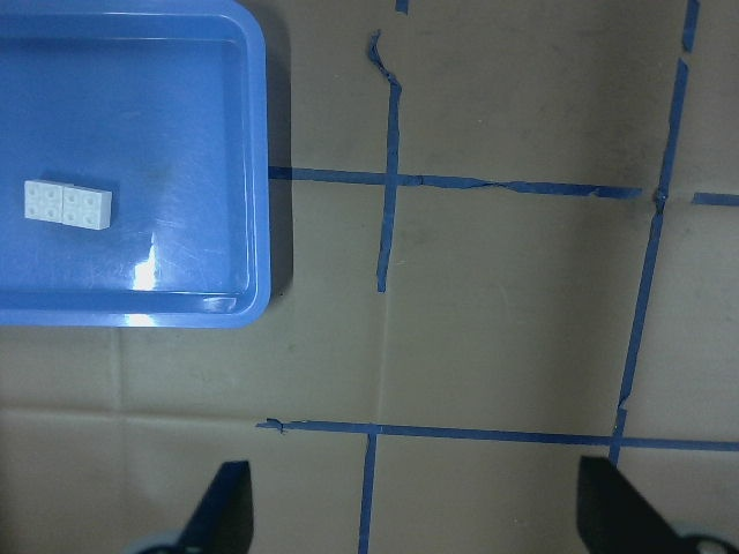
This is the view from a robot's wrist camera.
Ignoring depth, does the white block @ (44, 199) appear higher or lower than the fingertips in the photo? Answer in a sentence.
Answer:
The white block @ (44, 199) is higher in the photo.
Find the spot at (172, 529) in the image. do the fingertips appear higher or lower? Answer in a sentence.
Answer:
The fingertips are higher in the image.
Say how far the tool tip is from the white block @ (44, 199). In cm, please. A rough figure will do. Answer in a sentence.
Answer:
Measured from the fingertips, the white block @ (44, 199) is 43cm away.
